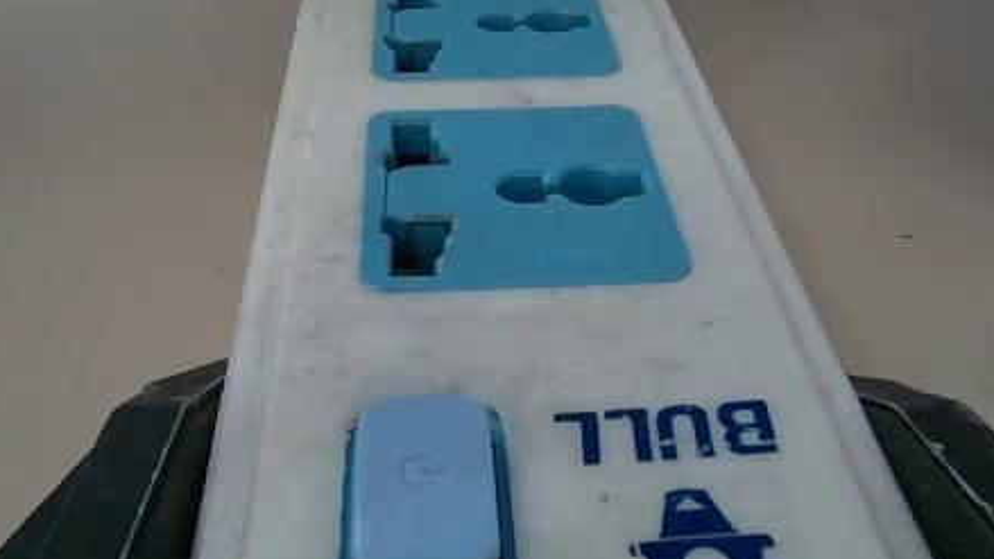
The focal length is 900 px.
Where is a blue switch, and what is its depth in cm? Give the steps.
Position in the image: (426, 553)
Endpoints: (347, 505), (499, 505)
Apparent size = 499 - 347 = 152 px
Actual size ≈ 1.1 cm
Distance = focal length · actual size / apparent size = 900 · 1.1 / 152 = 6.5 cm
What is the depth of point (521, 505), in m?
0.066
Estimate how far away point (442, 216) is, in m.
0.091
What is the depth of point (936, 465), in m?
0.071
